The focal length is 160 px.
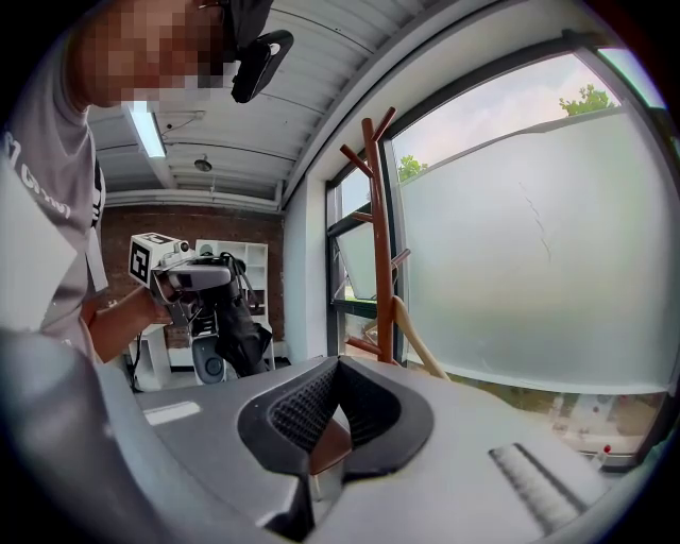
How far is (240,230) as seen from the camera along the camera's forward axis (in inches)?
91.47

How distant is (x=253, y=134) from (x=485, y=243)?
229.5cm

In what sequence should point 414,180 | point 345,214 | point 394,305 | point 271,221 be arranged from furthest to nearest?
point 271,221, point 345,214, point 414,180, point 394,305

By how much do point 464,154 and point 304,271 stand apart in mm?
1687

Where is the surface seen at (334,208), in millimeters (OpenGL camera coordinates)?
(-63, 809, -1895)

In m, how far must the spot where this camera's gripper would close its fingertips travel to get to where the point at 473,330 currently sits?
0.94

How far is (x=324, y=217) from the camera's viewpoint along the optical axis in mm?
1862

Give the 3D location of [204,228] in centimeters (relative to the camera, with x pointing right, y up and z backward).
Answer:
(-211.8, 71.4, -204.0)

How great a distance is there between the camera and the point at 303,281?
177.2 centimetres

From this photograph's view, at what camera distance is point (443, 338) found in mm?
812

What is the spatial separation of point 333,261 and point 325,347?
1.01m

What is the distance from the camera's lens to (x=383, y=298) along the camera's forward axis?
1.035 feet

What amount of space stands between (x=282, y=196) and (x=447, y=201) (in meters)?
2.36

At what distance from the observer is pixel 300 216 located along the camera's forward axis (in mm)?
1938

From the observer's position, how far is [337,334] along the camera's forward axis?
181.3 centimetres

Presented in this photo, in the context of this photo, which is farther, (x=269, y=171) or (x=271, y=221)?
(x=271, y=221)

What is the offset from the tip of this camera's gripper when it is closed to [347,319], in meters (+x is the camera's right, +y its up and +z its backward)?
(0.105, -0.454, -1.660)

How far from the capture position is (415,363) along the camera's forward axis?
0.94m

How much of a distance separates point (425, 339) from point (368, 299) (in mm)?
693

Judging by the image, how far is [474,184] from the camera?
648mm

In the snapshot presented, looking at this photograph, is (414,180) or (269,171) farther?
(269,171)

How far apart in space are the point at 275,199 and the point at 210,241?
1153 mm

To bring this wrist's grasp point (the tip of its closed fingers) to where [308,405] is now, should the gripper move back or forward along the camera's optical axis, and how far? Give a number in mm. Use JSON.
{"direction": "back", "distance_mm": 38}

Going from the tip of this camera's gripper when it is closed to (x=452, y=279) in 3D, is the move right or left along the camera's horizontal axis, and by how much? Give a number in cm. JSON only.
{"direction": "right", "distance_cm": 64.2}

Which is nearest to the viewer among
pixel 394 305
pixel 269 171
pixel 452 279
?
pixel 394 305

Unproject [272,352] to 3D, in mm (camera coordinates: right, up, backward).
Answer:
(-871, -1019, -1891)
